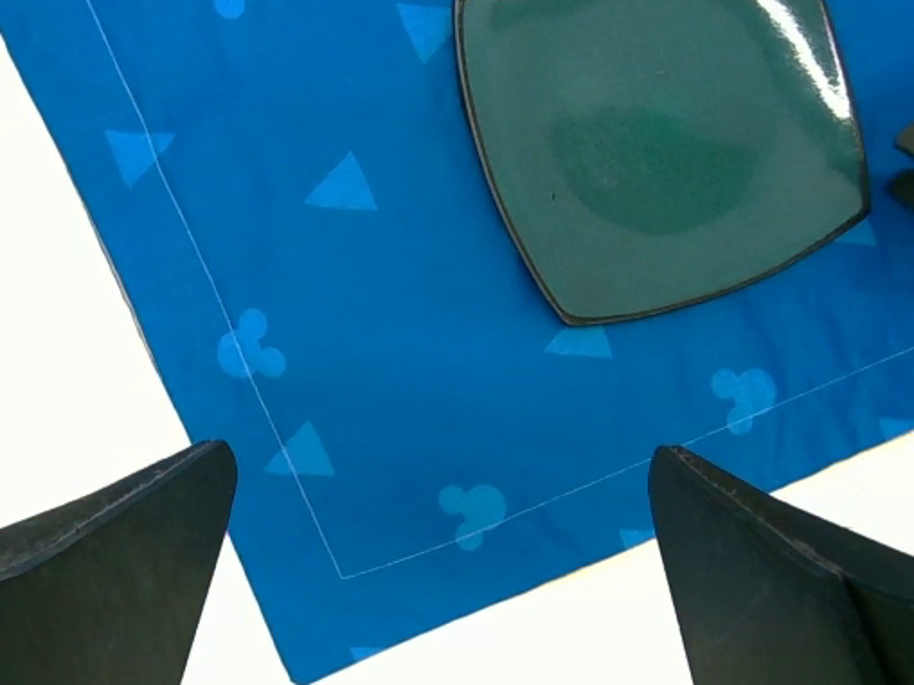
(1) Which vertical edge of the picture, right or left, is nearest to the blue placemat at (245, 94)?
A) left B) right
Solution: A
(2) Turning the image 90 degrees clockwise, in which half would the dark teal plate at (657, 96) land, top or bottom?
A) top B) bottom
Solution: B
